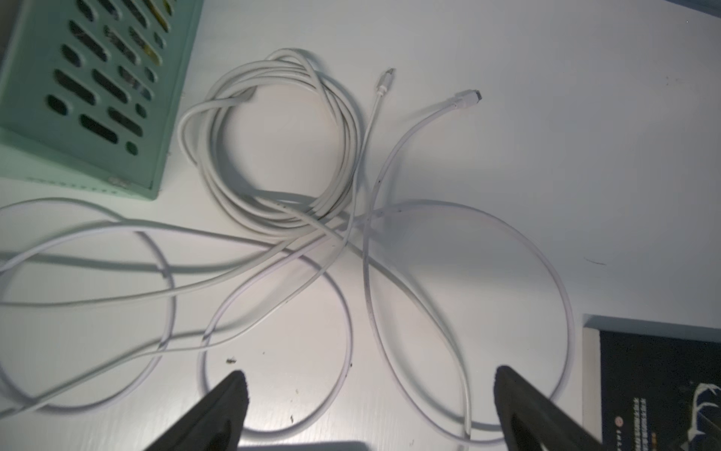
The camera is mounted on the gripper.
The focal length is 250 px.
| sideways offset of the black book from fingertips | 233 millimeters to the right |
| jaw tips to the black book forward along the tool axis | 78 millimeters |
